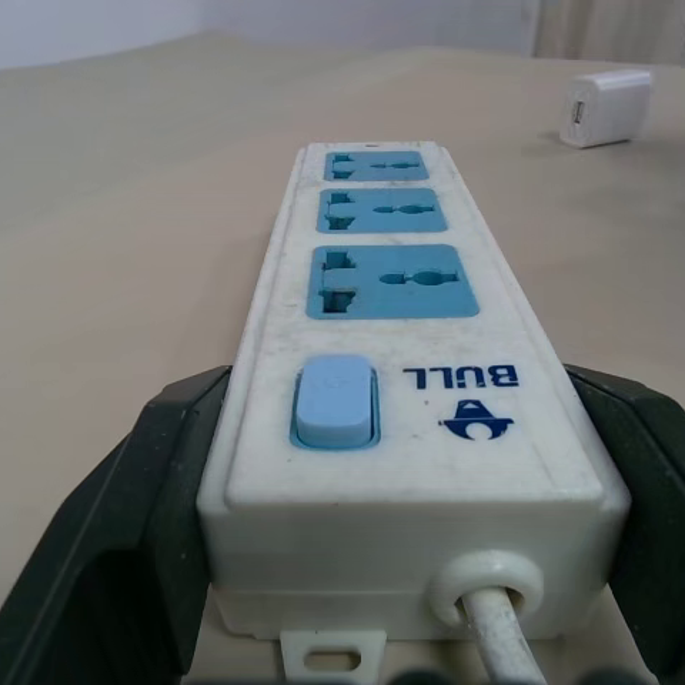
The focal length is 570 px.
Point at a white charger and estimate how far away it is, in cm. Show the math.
Location: (607, 106)
Edge pixels: (606, 72), (606, 144)
Apparent size = 144 − 72 = 72 px
Real size ≈ 3.8 cm
Distance from the camera = focal length × real size ÷ apparent size = 570 × 3.8 ÷ 72 = 30.1 cm
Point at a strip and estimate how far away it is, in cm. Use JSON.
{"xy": [387, 271], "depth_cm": 12.2}
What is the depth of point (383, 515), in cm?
7.1
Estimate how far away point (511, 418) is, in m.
0.081
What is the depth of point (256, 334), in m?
0.105
